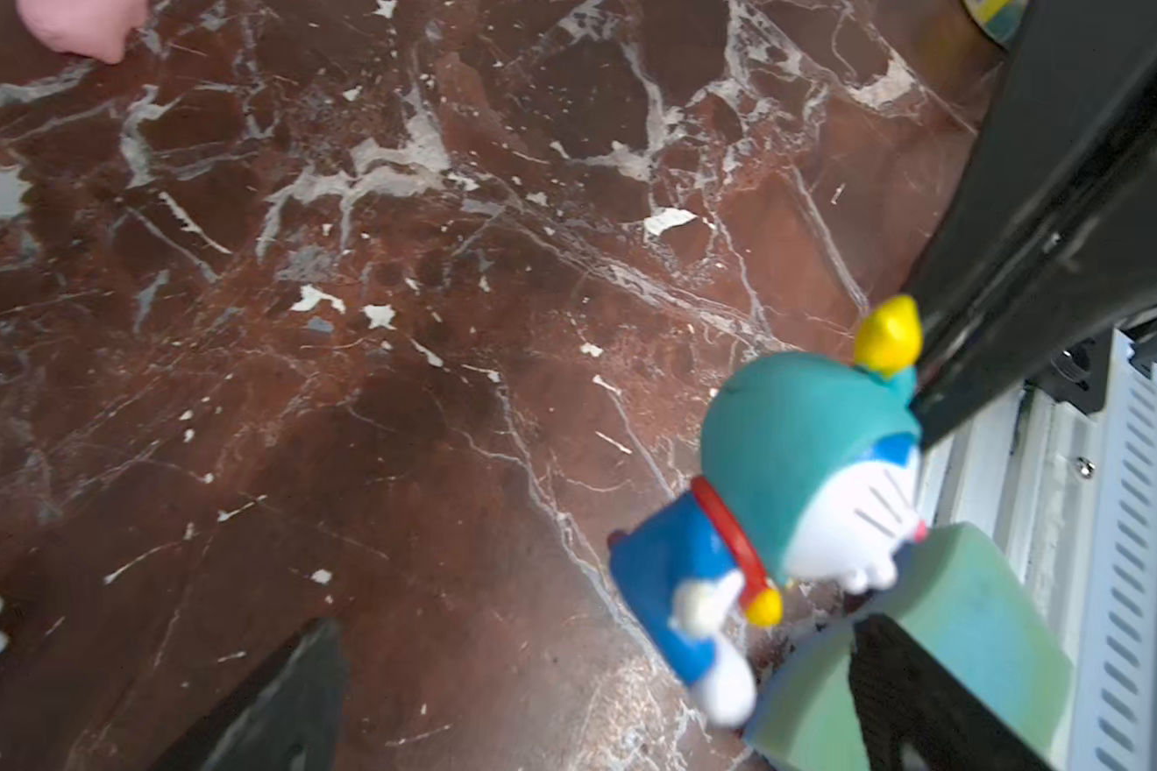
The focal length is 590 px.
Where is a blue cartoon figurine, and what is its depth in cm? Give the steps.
Pixel: (798, 499)
Edges: (647, 632), (915, 384)
Size in pixels = √((915 − 647)² + (632 − 384)²) = 365 px
Physical size ≈ 4.4 cm
Depth = focal length × physical size ÷ size in pixels = 590 × 4.4 ÷ 365 = 7.1 cm
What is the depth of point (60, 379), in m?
0.182
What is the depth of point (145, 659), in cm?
16.4
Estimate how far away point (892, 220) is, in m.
0.321
